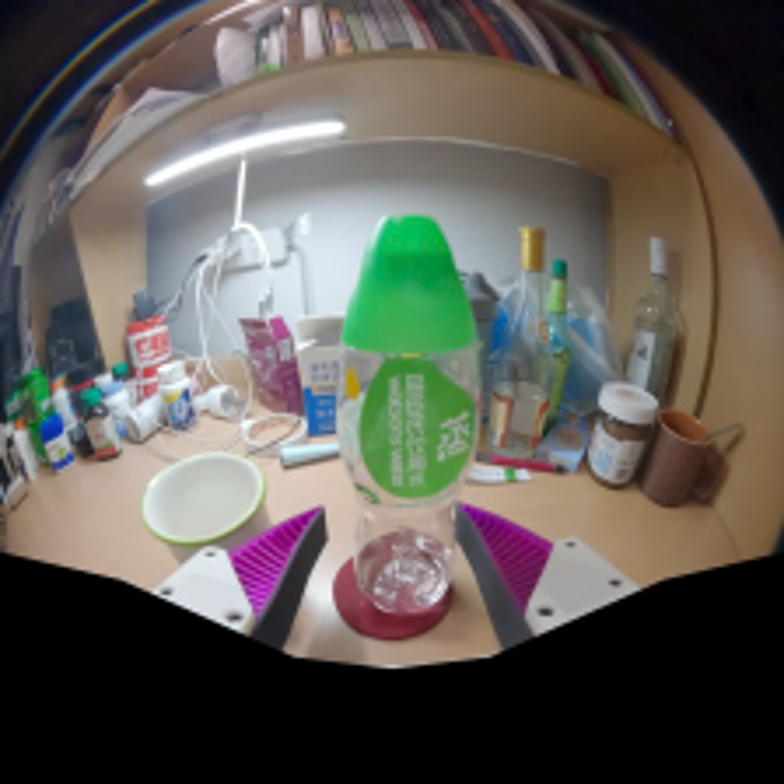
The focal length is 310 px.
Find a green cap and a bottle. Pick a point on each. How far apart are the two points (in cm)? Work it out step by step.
Green cap: pixel (411, 295), depth ≈ 10.3 cm
Bottle: pixel (411, 348), depth ≈ 10.6 cm
Offset across the image ≈ 1.8 cm
Depth offset = 10.6 − 10.3 = 0.3 cm
Distance = √(offset across the image² + depth offset²) = √(1.8² + 0.3²) = 1.8 cm
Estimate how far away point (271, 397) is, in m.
0.481
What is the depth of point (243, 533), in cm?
15.5
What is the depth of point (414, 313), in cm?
10.4
